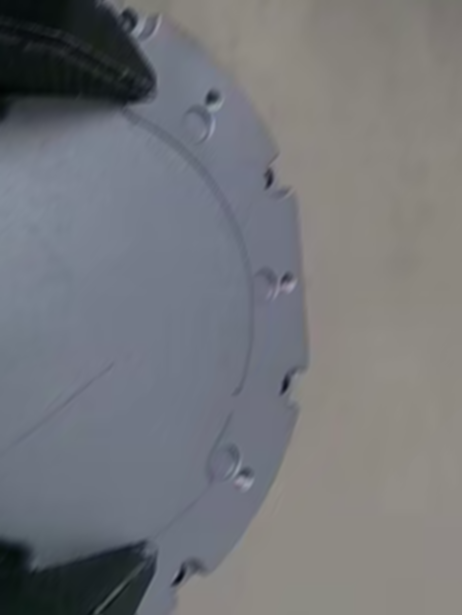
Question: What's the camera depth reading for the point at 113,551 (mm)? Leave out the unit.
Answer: 104

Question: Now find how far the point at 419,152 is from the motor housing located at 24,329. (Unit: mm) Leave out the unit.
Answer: 123

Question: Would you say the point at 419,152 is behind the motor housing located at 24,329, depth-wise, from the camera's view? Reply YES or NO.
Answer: YES

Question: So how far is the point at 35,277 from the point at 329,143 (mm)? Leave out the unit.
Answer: 94

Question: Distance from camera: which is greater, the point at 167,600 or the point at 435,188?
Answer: point at 435,188

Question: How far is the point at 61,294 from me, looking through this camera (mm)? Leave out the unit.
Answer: 97

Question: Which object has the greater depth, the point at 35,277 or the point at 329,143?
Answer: point at 329,143

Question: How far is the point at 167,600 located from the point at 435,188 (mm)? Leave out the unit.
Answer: 119

